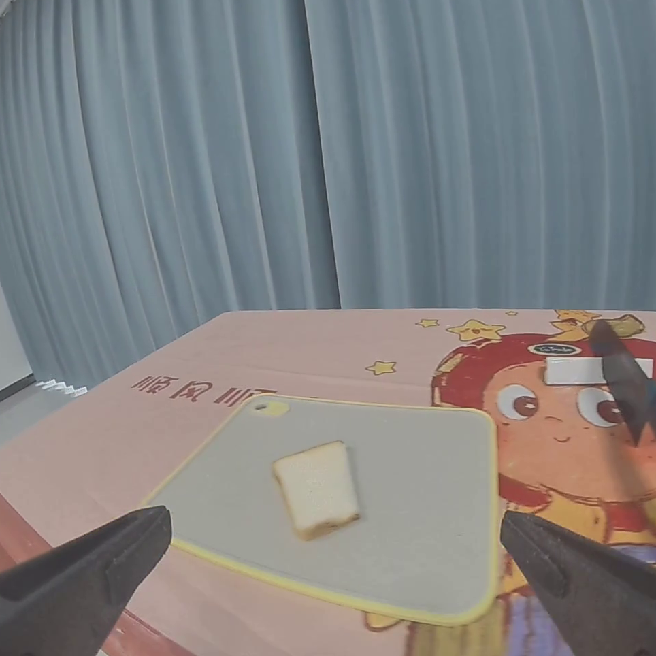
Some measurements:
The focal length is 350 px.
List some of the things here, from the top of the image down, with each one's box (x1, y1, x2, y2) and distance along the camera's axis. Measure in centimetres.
gray cutting board: [148, 395, 499, 625]; 19.2 cm
white bread slice: [272, 441, 360, 540]; 24.4 cm

